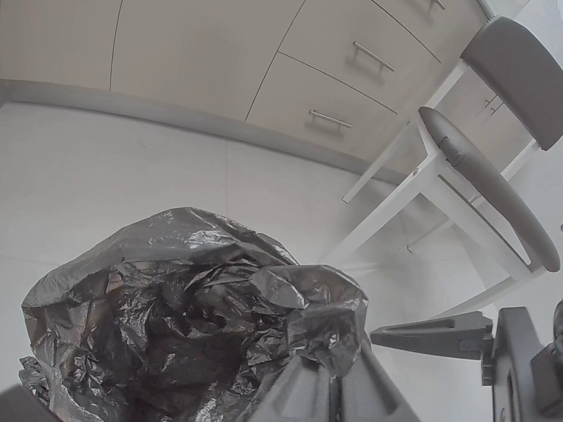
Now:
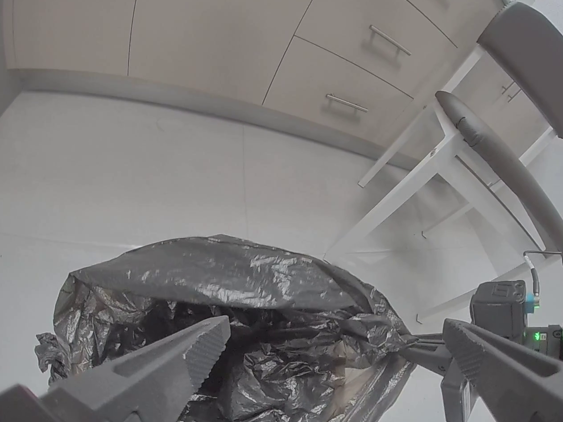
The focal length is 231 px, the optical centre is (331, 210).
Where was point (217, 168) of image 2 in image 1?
[199, 185]
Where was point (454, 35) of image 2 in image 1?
[437, 51]
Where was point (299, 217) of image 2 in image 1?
[283, 234]
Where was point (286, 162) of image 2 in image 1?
[270, 178]
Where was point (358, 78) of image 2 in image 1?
[342, 94]
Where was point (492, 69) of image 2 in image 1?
[475, 84]
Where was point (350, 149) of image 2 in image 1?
[334, 164]
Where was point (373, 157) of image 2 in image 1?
[357, 172]
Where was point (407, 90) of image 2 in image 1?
[390, 105]
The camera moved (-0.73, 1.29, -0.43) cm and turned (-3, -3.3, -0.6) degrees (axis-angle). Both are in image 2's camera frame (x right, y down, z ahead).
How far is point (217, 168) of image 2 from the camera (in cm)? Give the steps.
Same point in image 1: (199, 185)
Lens distortion: too large to triangulate
Depth ~ 55.5 cm
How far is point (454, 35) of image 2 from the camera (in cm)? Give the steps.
Same point in image 1: (437, 51)
Lens distortion: too large to triangulate
Depth ~ 53.5 cm
